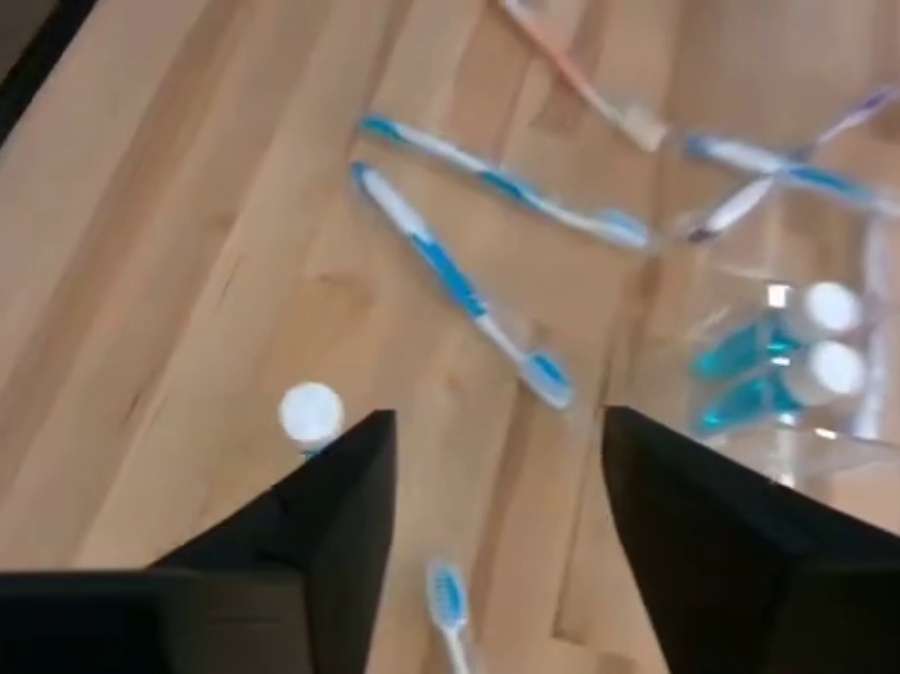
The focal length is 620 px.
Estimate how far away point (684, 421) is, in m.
0.34
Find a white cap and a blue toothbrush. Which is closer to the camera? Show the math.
White cap: pixel (311, 406), depth ≈ 22.8 cm
Blue toothbrush: pixel (542, 375), depth ≈ 33.1 cm
Compare the depths: 22.8 < 33.1
Closer to the camera: white cap
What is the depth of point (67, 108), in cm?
35.8
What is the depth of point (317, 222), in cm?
35.4
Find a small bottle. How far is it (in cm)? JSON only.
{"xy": [821, 313], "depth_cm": 26.3}
